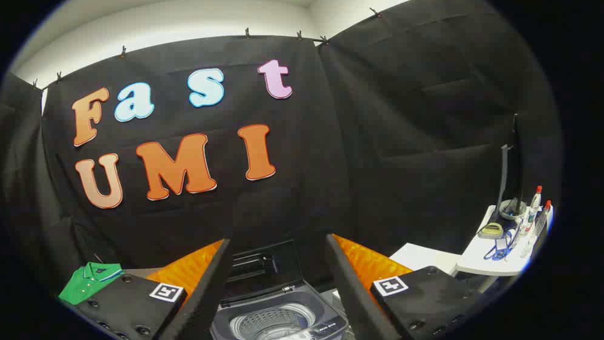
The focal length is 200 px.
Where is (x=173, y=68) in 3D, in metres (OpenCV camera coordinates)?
(-0.711, -0.665, 0.803)

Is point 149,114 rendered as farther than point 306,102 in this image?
No

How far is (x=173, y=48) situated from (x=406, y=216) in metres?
1.870

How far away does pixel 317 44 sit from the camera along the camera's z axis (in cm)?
128.1

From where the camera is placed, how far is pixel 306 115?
1.155 m

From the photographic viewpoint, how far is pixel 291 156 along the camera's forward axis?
1.110 meters

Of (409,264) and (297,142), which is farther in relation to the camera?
(297,142)

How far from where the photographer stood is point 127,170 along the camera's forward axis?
715 millimetres

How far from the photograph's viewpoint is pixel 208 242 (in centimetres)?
92.4

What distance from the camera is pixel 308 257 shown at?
1.188 metres

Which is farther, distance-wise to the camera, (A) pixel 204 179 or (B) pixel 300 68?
(B) pixel 300 68

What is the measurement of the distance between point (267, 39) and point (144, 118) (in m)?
0.987

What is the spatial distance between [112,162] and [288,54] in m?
1.321

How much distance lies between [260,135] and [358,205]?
2.663 feet

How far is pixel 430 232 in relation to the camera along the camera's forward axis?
3.156 feet

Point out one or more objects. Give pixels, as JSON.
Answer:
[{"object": "dark upright panel", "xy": [506, 178]}, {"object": "folded green polo shirt", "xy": [90, 281]}, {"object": "small top-loading washing machine", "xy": [277, 323]}, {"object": "white side table", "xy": [490, 263]}]

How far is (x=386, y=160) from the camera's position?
112.1cm

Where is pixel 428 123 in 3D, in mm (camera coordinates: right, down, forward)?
(688, -267, 875)
